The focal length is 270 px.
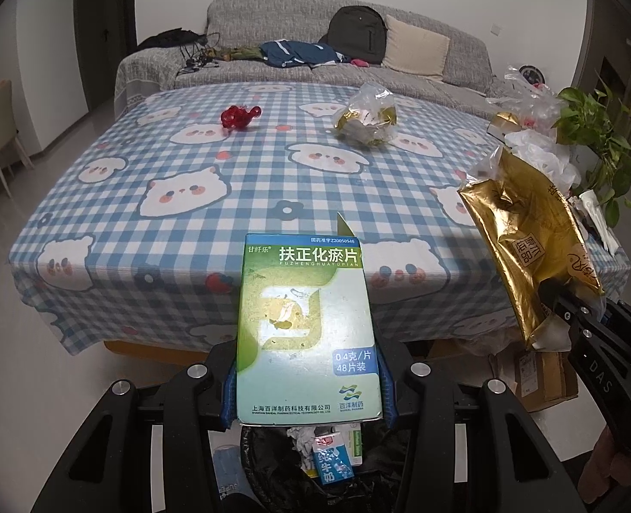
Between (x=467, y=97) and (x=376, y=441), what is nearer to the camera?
(x=376, y=441)

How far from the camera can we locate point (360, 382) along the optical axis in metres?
0.079

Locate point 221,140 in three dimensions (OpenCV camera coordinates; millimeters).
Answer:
(-134, -166, 337)

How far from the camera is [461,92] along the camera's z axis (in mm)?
1163

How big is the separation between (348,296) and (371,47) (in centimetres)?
163.1

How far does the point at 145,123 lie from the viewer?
39.0cm

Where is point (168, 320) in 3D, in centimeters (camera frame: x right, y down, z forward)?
(-16.0, 7.0, 25.2)

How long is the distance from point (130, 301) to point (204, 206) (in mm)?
126

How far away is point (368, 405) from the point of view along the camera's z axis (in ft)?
0.243

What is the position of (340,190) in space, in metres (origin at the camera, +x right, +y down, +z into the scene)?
(0.027, -0.071, 0.280)

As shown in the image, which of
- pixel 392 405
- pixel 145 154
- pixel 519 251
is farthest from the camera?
pixel 145 154

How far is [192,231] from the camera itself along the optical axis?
0.730 feet

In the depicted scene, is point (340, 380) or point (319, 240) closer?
point (340, 380)

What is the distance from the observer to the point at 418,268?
0.221 meters

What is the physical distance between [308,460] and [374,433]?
0.147 meters

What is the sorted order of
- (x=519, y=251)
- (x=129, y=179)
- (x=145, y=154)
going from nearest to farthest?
(x=519, y=251)
(x=129, y=179)
(x=145, y=154)

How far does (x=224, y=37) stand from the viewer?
1094 mm

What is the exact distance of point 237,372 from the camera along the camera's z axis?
0.252ft

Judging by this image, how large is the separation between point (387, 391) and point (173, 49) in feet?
4.790

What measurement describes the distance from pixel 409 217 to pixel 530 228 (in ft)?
0.423

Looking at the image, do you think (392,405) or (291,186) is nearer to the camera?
(392,405)

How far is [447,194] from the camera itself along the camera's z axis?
30.5cm

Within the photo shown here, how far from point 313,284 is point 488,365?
797 millimetres
